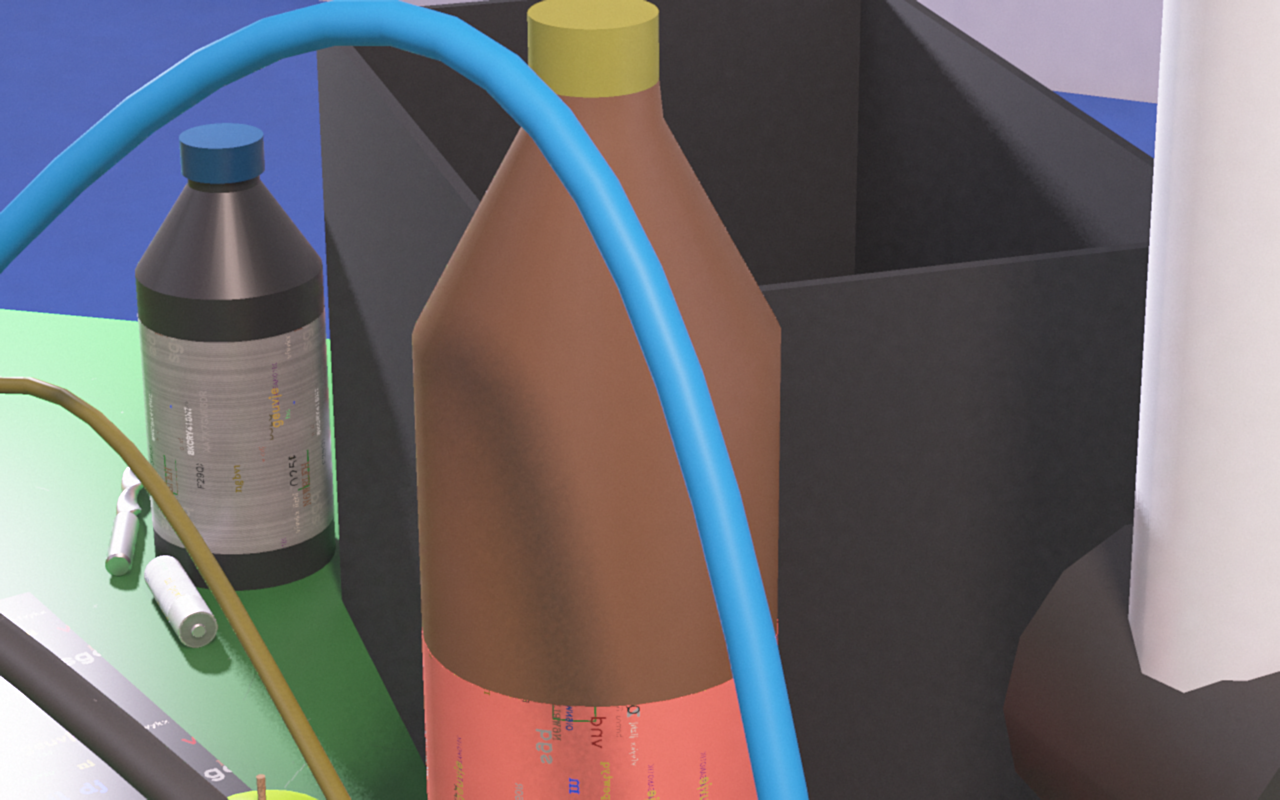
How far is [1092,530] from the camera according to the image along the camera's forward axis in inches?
33.95

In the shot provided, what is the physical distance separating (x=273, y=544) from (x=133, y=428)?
17.0cm

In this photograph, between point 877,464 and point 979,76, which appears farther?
point 979,76

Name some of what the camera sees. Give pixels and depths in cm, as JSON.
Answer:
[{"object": "bottle", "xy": [237, 369], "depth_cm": 111.4}]

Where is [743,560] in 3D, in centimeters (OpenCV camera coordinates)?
(2.0, 3.0, 59.1)

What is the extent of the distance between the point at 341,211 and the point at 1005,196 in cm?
22.3

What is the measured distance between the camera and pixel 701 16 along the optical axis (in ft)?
3.58

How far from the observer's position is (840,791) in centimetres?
86.9

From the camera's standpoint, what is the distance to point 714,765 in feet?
2.46

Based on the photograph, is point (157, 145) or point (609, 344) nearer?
point (609, 344)

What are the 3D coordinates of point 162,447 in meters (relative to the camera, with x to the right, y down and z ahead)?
(-0.174, 0.017, 1.136)

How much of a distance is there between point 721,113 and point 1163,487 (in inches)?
17.30

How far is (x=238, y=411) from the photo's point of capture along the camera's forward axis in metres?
1.12

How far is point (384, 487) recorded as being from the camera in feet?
3.40

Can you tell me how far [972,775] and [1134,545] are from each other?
0.18 m

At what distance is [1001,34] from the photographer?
4.15m

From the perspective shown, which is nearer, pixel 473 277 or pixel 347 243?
pixel 473 277

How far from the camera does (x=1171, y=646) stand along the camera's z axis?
2.312 ft
